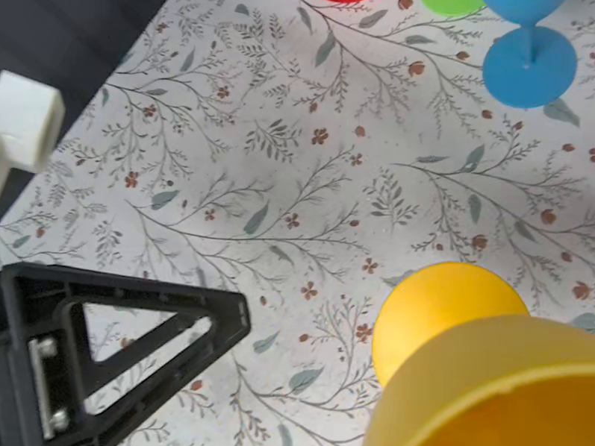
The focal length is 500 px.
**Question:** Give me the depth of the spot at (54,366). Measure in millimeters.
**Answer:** ~168 mm

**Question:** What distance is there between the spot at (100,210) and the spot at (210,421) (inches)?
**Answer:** ~9.6 in

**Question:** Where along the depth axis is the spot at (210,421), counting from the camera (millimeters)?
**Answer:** ~417 mm

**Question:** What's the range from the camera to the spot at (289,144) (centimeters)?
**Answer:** ~47.6 cm

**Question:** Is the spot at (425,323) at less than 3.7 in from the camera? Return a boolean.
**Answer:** False

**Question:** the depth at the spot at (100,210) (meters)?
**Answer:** ~0.545 m

